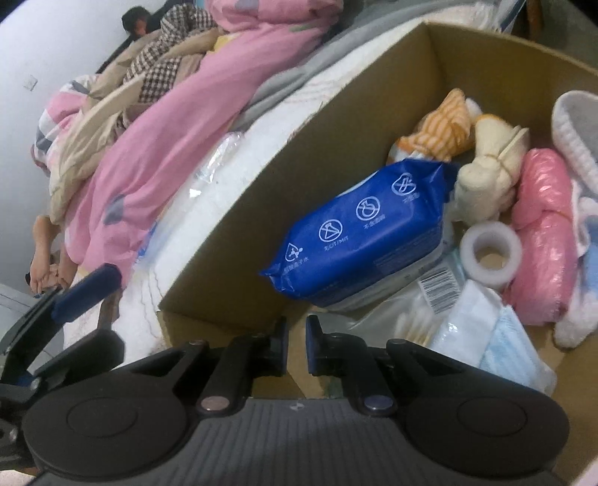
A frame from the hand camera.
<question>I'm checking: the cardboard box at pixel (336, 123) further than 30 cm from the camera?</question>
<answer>no</answer>
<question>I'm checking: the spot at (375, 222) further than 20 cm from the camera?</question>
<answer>no</answer>
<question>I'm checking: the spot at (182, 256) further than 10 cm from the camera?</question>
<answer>yes</answer>
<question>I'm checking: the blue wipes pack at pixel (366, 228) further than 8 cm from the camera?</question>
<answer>yes</answer>
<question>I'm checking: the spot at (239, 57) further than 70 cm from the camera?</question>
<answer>no</answer>
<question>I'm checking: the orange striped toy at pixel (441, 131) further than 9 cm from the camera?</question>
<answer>yes</answer>
